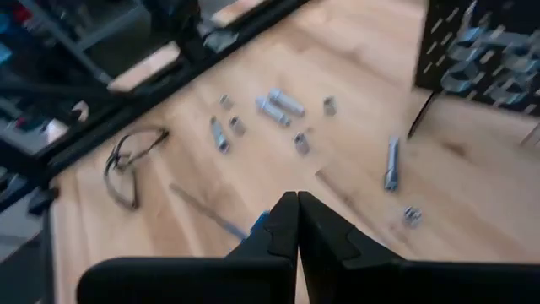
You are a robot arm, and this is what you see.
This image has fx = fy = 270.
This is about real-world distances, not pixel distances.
The segment joining the spot at pixel (x=23, y=116) and the spot at pixel (x=320, y=154) has a length of 256.0 cm.
The spot at pixel (x=320, y=154) has a depth from the camera of 35.6 cm.
The image puts the spot at pixel (x=72, y=126) at a depth of 54.7 cm.
Between the spot at pixel (x=274, y=85) and the spot at pixel (x=444, y=127), the one that comes first in depth is the spot at pixel (x=444, y=127).
The z-distance from the camera to the spot at pixel (x=23, y=116) is 202.3 cm.
